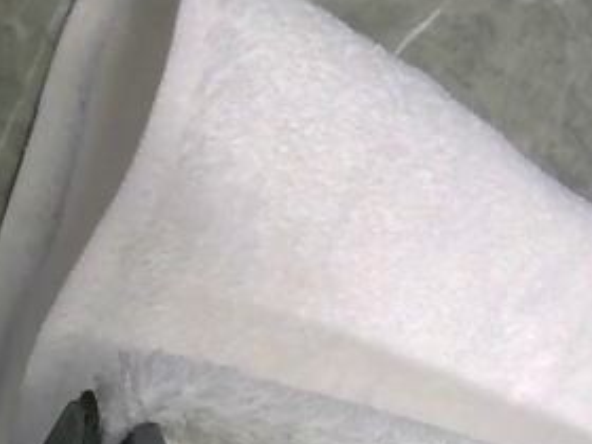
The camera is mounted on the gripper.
Input: Find the distance between pixel (189, 307) and the camera.
A. 8.0in B. 84.1in C. 38.4in D. 17.5in
Output: A
Input: Find the distance between pixel (208, 81) and the camera.
A. 4.4in B. 7.2in
Output: B
Input: Find the distance between pixel (115, 352) and the camera.
A. 7.5in B. 13.9in C. 25.6in D. 4.1in
Output: A
